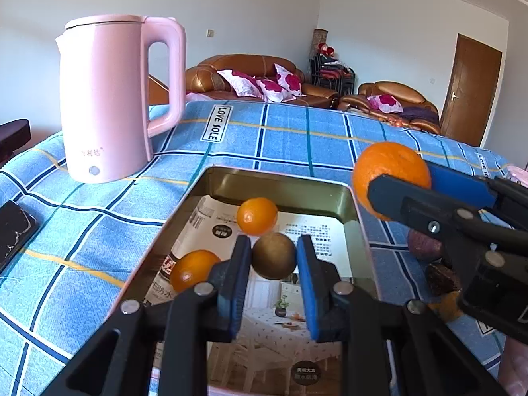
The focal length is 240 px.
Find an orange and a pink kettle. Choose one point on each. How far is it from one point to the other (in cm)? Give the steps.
Orange: pixel (257, 214), depth ~ 21.1 cm
Pink kettle: pixel (108, 130), depth ~ 24.7 cm
Difference across the image ~ 21.0 cm
Depth difference = 24.7 - 21.1 = 3.6 cm
Straight-line distance = sqrt(difference across the image**2 + depth difference**2) = sqrt(21.0**2 + 3.6**2) = 21.3 cm
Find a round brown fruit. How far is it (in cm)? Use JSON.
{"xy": [274, 250], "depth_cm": 11.7}
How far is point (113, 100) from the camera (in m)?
0.238
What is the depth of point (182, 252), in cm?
18.5
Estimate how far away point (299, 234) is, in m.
0.233
